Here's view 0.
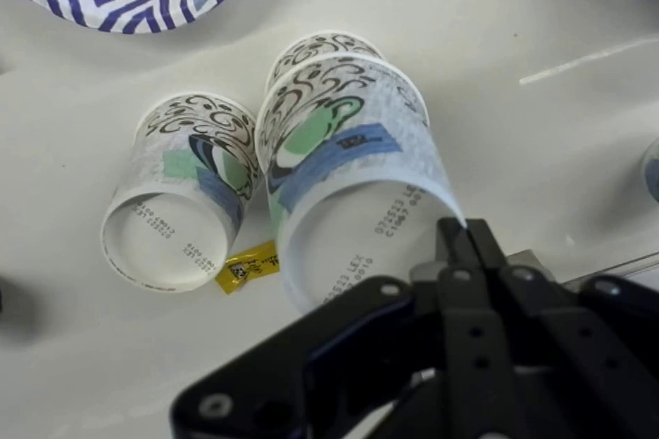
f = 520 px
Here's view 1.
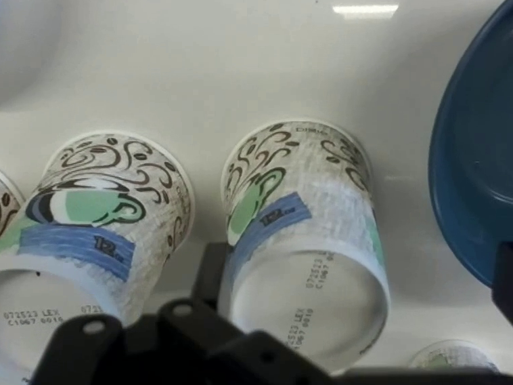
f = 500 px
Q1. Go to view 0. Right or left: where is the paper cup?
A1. left

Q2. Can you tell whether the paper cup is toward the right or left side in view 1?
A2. left

